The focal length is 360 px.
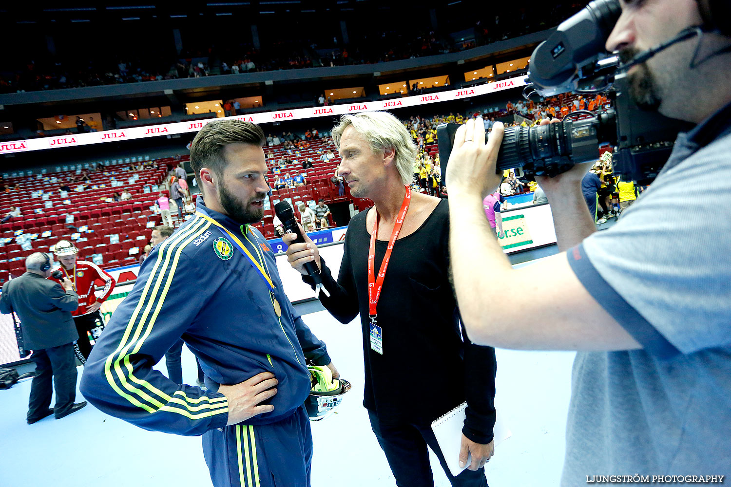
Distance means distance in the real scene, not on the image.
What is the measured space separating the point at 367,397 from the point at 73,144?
22.4 meters

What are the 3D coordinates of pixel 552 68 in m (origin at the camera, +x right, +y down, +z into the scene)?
(0.38, -0.36, 0.73)

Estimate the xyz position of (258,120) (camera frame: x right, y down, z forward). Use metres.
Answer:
(-6.03, -6.96, 20.16)

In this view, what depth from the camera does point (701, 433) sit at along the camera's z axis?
0.50m

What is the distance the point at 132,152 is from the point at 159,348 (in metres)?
24.7

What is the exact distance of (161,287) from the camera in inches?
43.2

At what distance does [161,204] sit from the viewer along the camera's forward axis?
10930mm

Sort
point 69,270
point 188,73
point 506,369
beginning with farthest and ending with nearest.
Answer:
point 188,73 → point 69,270 → point 506,369

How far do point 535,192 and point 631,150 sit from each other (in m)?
8.19

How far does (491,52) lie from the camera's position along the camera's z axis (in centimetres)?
2414

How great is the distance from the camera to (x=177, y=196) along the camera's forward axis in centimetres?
1188

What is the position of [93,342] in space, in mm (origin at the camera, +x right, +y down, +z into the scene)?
(-3364, 1220, 4422)

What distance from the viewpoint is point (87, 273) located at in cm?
433

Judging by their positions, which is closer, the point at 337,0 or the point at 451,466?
the point at 451,466

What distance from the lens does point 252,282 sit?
133 centimetres

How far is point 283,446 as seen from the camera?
1.34 metres

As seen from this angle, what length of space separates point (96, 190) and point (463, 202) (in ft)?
64.0

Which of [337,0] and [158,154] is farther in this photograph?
[337,0]

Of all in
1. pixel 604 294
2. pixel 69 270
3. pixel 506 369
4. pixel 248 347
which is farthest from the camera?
pixel 69 270

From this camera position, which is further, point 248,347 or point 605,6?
point 248,347

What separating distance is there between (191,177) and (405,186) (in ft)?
61.7

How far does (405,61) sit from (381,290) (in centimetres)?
2575

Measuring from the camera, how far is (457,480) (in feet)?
4.77
